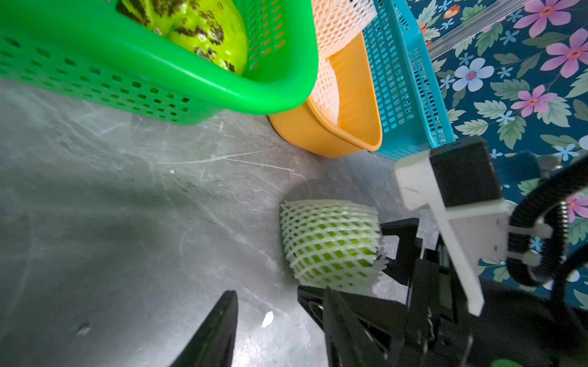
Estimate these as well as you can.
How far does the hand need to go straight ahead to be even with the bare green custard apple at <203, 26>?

7.0 centimeters

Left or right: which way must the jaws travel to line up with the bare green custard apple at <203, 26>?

Left

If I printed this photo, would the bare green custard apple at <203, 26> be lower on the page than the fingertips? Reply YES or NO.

NO

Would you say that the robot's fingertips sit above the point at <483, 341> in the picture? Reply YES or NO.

YES

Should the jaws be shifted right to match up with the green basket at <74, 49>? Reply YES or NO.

NO

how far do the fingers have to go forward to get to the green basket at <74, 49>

0.9 centimeters

